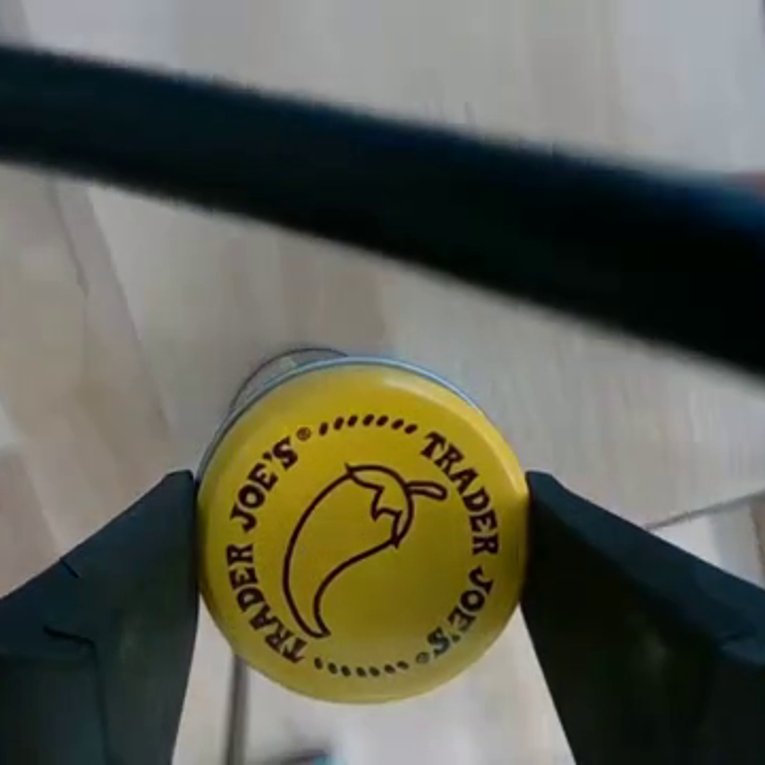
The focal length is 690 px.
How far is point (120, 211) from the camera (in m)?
0.192
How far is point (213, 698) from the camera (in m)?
0.278
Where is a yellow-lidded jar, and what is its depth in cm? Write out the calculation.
Location: (360, 528)
Opposite edges: (363, 360), (363, 702)
Apparent span = 702 - 360 = 342 px
Real span ≈ 4.5 cm
Distance = focal length × real span / apparent span = 690 × 4.5 / 342 = 9.1 cm
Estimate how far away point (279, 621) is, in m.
0.088
